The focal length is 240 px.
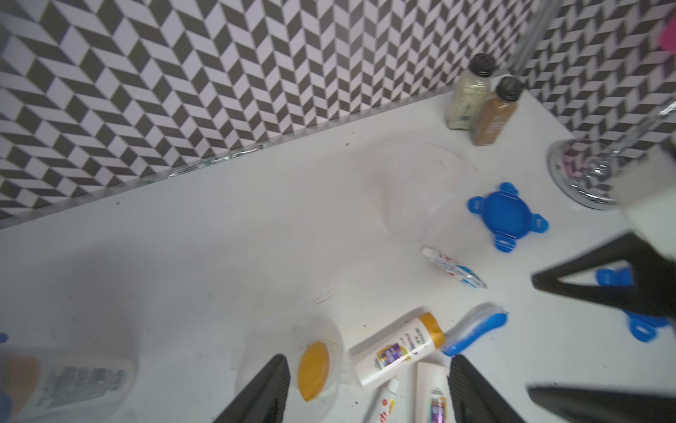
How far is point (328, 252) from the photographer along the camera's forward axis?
0.359 m

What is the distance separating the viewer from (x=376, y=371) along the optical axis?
0.915ft

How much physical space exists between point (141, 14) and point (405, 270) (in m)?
0.440

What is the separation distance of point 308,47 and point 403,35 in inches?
6.97

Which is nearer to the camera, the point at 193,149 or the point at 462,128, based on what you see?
the point at 193,149

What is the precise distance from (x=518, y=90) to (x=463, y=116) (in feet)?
0.303

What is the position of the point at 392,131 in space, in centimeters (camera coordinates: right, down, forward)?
(6.8, -18.0, 47.6)

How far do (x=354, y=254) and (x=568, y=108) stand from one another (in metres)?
0.610

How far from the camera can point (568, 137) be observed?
498 millimetres

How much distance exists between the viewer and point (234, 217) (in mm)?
376

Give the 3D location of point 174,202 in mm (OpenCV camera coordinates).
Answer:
(-300, -37, 383)

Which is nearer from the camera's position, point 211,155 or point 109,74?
point 109,74

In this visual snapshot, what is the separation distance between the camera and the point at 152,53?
30.2 cm

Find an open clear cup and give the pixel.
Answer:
[278, 337]

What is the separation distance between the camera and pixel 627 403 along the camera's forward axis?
0.367 ft

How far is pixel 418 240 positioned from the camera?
36.5 cm

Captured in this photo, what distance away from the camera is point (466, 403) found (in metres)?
0.075

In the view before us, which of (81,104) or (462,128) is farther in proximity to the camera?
(462,128)
